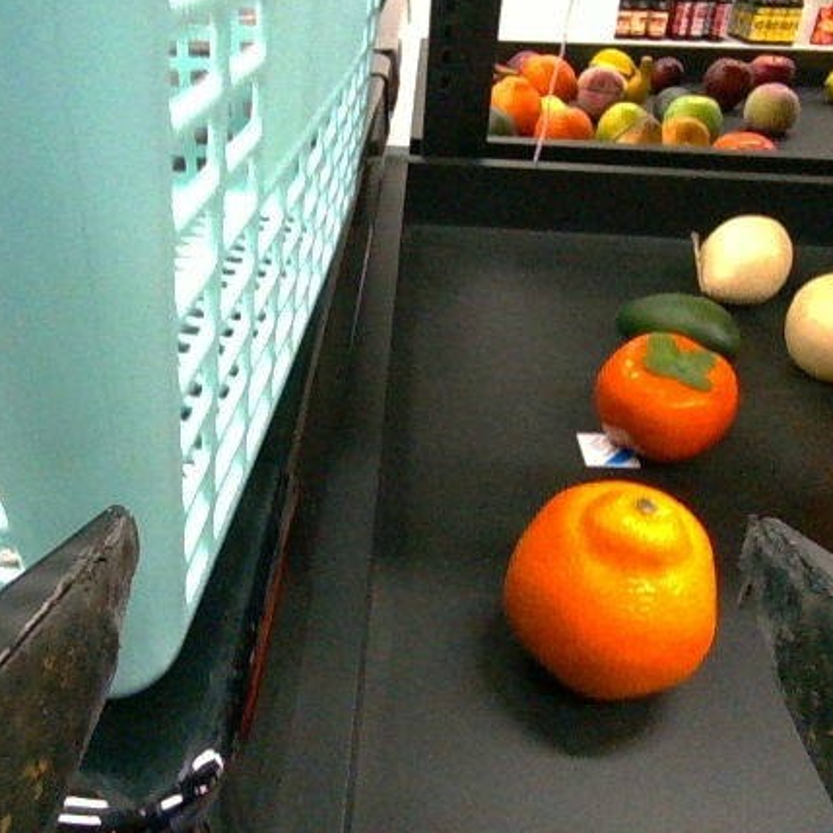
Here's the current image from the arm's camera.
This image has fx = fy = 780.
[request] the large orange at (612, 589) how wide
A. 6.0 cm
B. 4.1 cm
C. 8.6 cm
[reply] C
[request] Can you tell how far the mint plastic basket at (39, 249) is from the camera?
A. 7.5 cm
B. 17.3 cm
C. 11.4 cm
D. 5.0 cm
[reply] C
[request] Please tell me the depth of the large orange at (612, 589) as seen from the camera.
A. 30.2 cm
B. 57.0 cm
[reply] A
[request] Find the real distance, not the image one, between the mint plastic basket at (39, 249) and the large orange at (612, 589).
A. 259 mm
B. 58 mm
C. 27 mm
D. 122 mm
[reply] A
